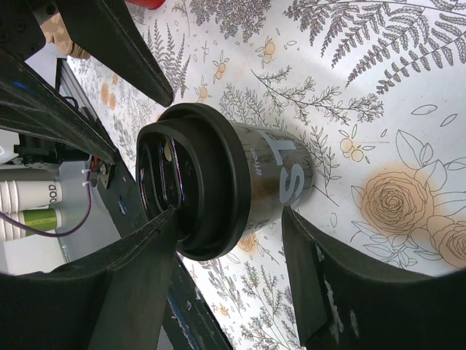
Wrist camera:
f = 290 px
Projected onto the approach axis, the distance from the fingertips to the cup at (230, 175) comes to 0.8 cm.
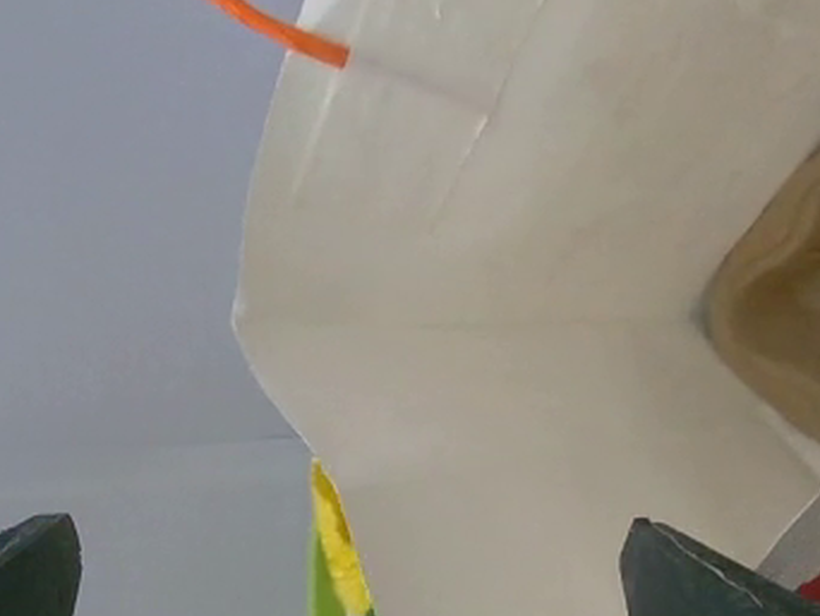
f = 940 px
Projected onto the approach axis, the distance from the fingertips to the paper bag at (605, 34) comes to 14.9 cm.
